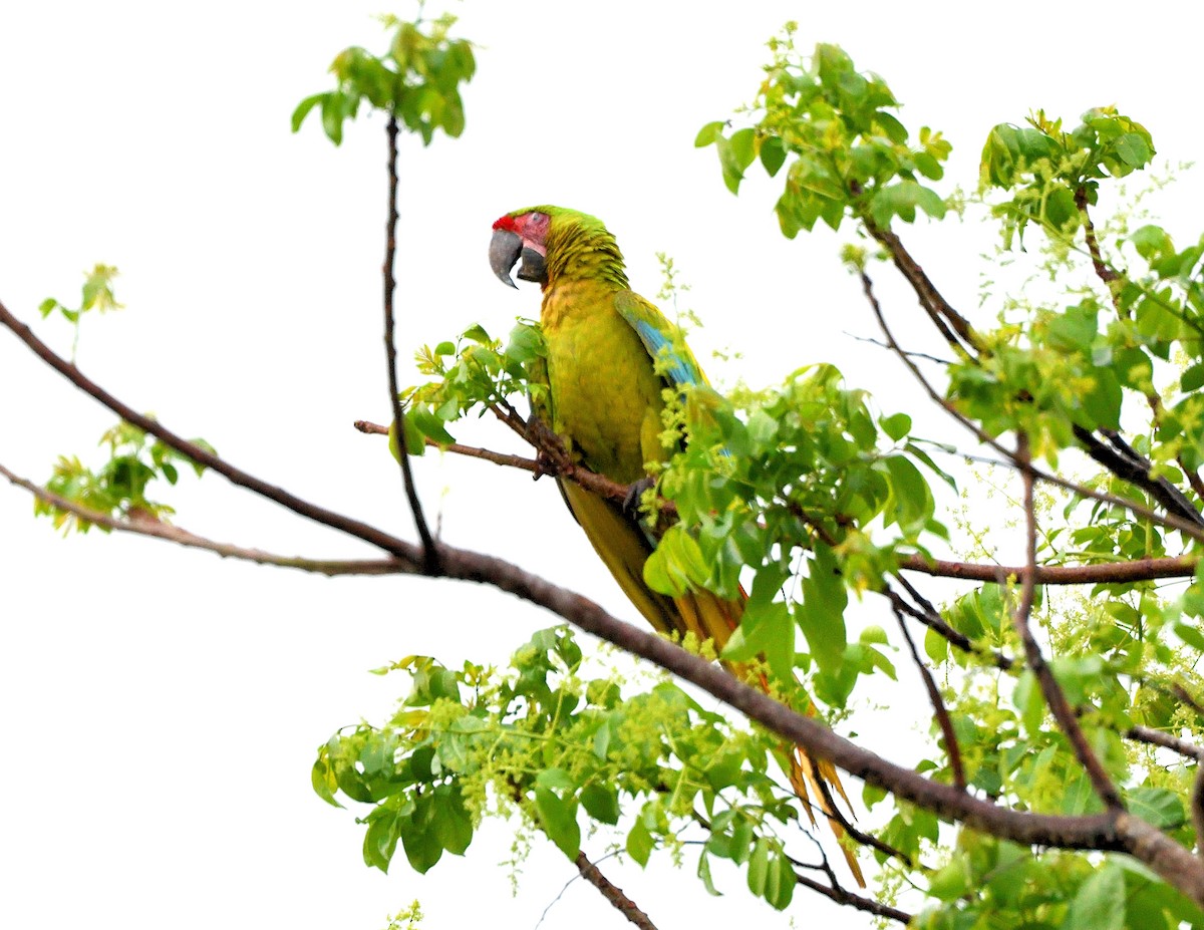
Q: Could you estimate how far the macaw seen at [619, 413] is from the camera? Reply in plain English.
A: 1.89 metres from the camera.
